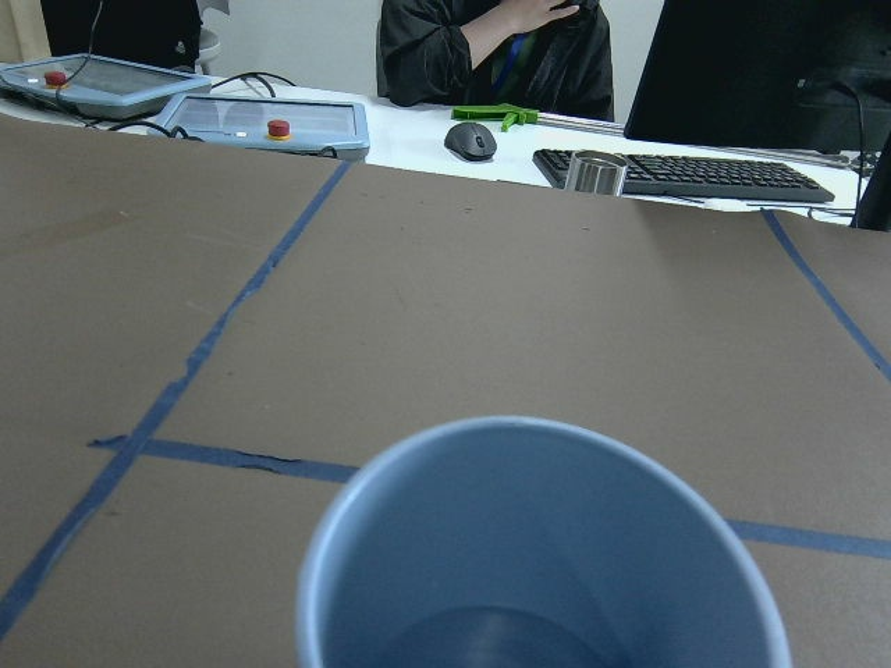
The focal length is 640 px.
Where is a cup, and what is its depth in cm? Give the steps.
Location: (595, 173)
Endpoints: (568, 168), (623, 176)
Apparent size = √((623 - 568)² + (176 - 168)²) = 56 px
Physical size ≈ 5.5 cm
Distance = focal length · physical size / apparent size = 640 · 5.5 / 56 = 62.9 cm
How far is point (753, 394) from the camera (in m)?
0.363
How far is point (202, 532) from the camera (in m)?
0.247
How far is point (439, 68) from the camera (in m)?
1.170
